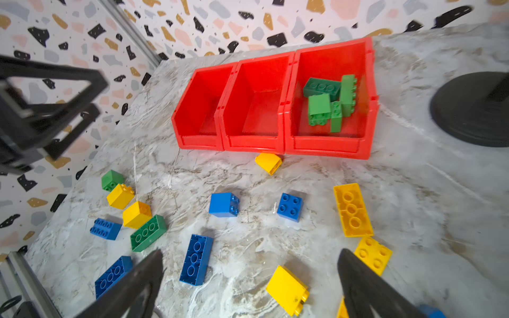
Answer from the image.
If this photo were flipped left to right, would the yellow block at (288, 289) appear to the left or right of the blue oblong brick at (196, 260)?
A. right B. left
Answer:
B.
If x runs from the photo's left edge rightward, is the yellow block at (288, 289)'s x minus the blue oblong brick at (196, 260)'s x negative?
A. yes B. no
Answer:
B.
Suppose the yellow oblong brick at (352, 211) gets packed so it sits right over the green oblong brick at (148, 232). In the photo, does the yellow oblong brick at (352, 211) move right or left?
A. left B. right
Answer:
A.
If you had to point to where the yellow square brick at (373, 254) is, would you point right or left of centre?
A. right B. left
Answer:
A.
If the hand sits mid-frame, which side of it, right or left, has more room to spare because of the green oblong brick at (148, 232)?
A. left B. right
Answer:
B.
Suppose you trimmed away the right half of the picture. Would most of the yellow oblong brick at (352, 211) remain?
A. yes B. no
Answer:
B.
